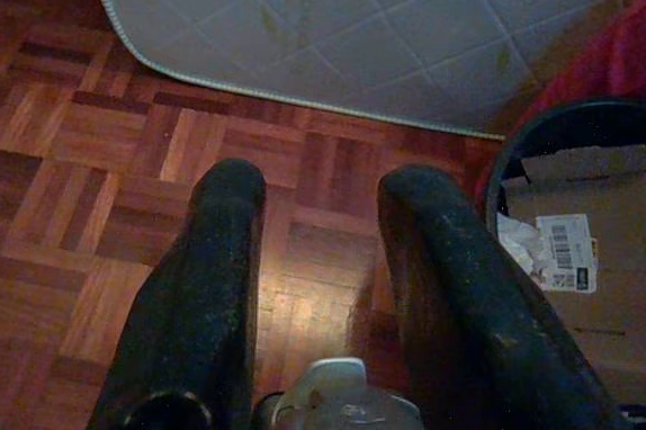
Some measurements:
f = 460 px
Prompt: How much does the white paper label at pixel [570, 266] measure along its longest side? [centimeters]
Response: The span of the white paper label at pixel [570, 266] along its longest direction is 7.6 cm.

Prompt: How far away from the viewer does the brown cardboard box at pixel [597, 182] sit? [centimeters]
Response: The image puts the brown cardboard box at pixel [597, 182] at a depth of 45.4 cm.

